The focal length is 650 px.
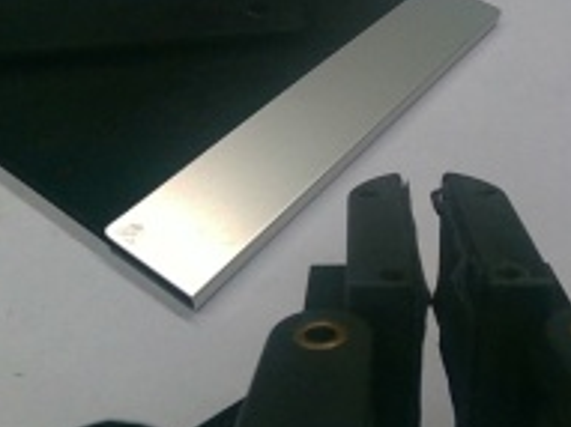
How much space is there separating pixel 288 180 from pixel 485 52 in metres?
0.10

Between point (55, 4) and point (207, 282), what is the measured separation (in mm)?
118

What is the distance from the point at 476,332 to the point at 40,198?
128mm

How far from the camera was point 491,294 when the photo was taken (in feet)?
0.23

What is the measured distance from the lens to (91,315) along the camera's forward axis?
0.493ft

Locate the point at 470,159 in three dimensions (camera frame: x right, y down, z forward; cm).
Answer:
(5.5, -1.6, 18.8)

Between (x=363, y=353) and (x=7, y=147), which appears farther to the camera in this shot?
(x=7, y=147)

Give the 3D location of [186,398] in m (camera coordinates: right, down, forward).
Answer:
(-0.020, 0.038, 0.139)

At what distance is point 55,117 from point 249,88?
5.5 cm

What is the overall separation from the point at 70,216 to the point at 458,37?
0.14 m

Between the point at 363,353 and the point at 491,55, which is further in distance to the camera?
the point at 491,55

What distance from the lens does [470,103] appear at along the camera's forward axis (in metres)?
0.20

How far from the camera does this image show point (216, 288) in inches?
6.13

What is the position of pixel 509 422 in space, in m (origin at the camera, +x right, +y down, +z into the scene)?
(0.026, 0.025, 0.075)

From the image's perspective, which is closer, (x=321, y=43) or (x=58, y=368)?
(x=58, y=368)

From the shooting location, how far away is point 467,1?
0.24 m

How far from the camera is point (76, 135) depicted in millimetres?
182

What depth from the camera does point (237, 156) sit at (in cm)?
18.0

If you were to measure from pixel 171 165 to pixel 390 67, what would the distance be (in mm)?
81

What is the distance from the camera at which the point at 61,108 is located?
18.8 cm

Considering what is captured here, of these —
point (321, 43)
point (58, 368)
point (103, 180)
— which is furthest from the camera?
point (321, 43)

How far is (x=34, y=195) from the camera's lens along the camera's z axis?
0.17 m

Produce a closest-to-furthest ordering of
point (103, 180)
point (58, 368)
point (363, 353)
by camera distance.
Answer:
point (363, 353) < point (58, 368) < point (103, 180)
